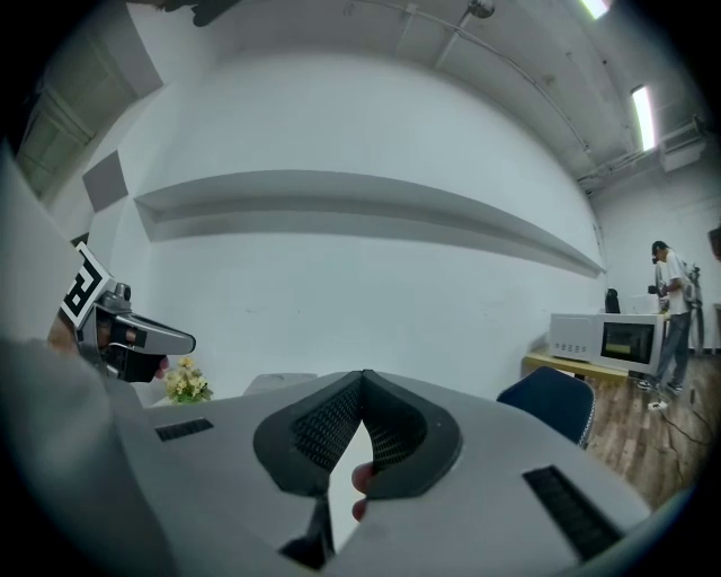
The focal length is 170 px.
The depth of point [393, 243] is 64.8 centimetres.
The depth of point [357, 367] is 58.8 centimetres.
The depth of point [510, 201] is 62.5 centimetres.
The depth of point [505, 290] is 75.8 centimetres.
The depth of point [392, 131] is 52.4 centimetres.
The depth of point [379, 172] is 48.9 centimetres.
